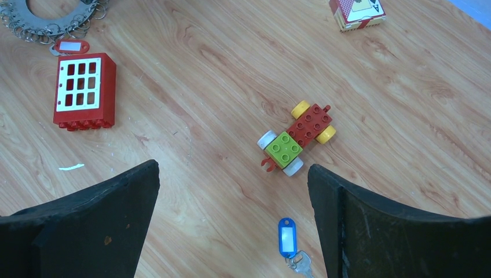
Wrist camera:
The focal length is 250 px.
**If y grows downward from the top of the photo, does the small blue-tagged key near (287,230) have a smaller y than the toy car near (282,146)?**
no

**Would a small rightward shift of the gripper, as seen by the wrist camera, take it away from or toward the toy car?**
toward

**Measuring the gap starting at the gripper and ending at the small blue-tagged key near (287,230), which direction would the ruler point, from the camera's view, left or right?**
right

